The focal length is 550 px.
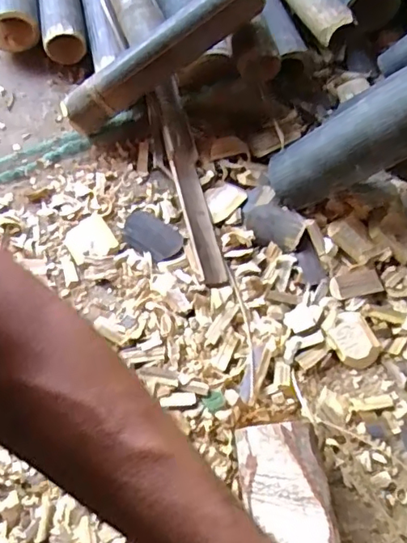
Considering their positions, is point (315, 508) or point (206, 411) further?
point (206, 411)

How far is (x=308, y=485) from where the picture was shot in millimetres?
469

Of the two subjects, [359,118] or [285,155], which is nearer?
[359,118]

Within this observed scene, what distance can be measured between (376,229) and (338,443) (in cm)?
22.2

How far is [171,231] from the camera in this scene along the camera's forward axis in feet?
2.01

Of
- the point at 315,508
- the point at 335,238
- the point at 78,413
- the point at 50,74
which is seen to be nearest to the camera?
the point at 78,413

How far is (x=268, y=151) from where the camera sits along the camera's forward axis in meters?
0.64

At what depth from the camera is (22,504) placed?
0.49 metres

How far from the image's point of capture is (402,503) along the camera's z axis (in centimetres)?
52.7

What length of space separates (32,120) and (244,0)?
30.7 centimetres

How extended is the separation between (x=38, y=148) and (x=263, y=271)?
1.028 ft

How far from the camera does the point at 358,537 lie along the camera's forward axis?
51.5cm

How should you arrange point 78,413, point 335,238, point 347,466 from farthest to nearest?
1. point 335,238
2. point 347,466
3. point 78,413

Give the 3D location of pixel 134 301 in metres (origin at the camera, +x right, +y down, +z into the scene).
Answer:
(-0.074, 0.028, 0.578)

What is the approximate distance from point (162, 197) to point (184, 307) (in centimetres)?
14.1

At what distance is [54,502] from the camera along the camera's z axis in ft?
1.62

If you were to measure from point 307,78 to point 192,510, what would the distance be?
0.57 metres

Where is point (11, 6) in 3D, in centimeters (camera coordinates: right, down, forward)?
(-25.8, -35.7, 67.2)

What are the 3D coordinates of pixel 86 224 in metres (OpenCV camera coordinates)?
(-0.134, -0.056, 0.611)

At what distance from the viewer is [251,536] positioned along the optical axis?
269 mm

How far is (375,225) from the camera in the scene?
23.92 inches

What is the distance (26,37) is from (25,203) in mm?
258
